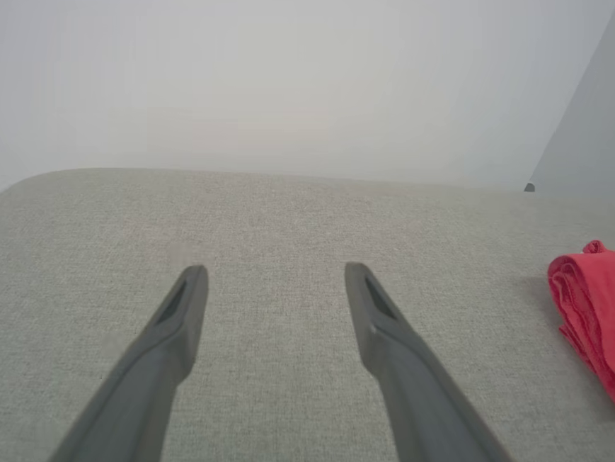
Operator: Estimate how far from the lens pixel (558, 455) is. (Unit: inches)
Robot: 8.1
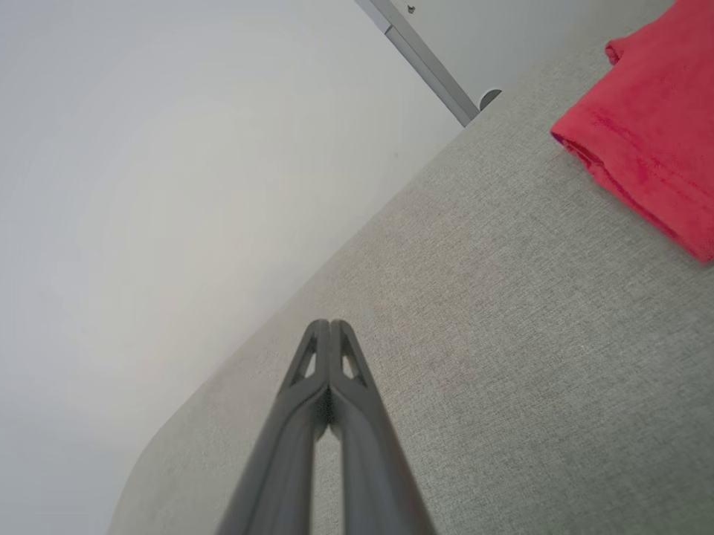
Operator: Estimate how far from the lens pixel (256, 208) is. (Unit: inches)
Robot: 21.5
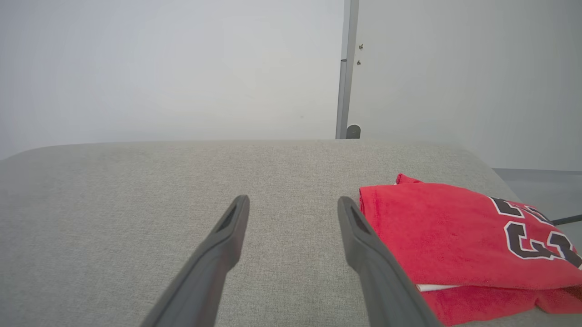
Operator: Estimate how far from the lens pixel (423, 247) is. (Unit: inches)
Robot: 8.9
